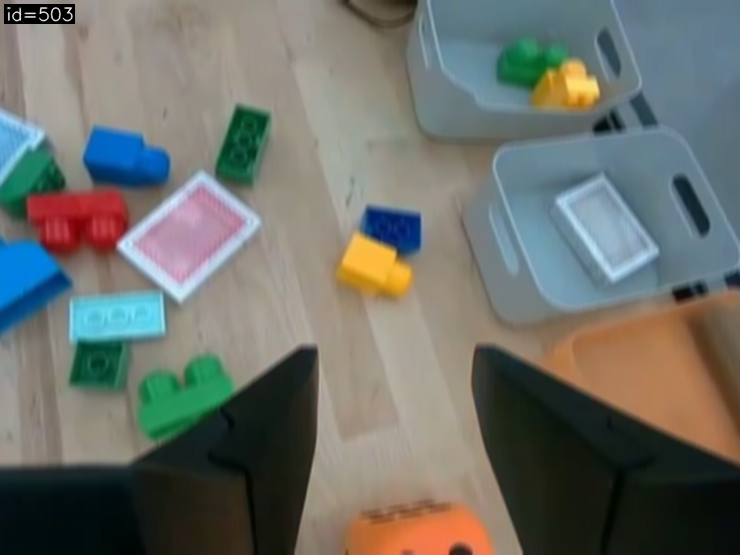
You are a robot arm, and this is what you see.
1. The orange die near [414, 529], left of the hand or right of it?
Going by the photo, right.
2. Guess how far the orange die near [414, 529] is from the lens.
That's 11.2 inches.
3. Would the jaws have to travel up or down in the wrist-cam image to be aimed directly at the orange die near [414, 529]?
Head down to aim at the orange die near [414, 529].
